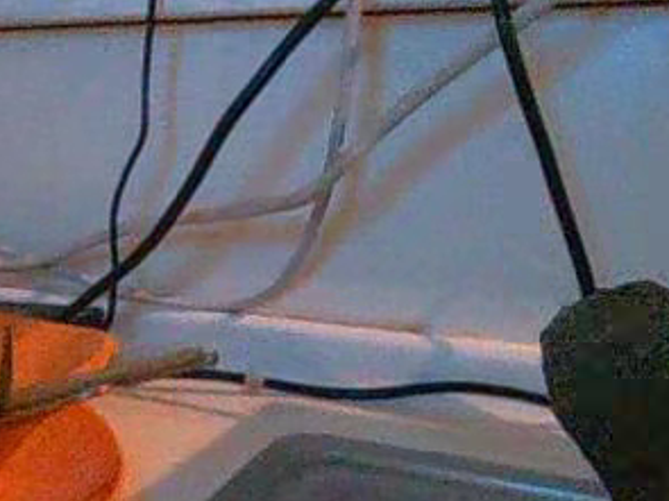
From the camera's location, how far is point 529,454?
1.344 feet

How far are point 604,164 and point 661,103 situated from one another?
3.3 cm

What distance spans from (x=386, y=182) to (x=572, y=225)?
11.2cm

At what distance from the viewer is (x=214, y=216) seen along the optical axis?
1.413ft

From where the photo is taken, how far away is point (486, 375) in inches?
17.55

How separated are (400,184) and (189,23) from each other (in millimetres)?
133

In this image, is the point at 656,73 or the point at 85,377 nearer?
the point at 85,377

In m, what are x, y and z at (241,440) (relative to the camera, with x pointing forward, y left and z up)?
(0.412, 0.043, -0.086)

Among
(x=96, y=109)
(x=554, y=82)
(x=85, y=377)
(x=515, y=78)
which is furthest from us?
(x=96, y=109)

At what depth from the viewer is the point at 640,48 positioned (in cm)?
39.6

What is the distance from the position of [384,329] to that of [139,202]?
0.480 ft

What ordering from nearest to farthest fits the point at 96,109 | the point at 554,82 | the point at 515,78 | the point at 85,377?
the point at 85,377 → the point at 515,78 → the point at 554,82 → the point at 96,109

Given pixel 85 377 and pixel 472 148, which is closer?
pixel 85 377

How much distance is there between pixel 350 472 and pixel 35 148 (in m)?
0.260

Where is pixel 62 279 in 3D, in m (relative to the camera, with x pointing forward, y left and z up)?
(0.506, 0.157, -0.016)

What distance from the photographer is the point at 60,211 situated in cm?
50.3

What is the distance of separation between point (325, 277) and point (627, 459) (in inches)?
14.76

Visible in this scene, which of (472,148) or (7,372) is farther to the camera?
(472,148)

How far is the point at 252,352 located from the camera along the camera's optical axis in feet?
1.571

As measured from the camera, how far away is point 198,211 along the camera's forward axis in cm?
43.6

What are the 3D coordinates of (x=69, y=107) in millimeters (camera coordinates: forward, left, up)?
(489, 147, 79)

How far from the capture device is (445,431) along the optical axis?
429mm

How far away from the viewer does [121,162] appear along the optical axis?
0.481 meters
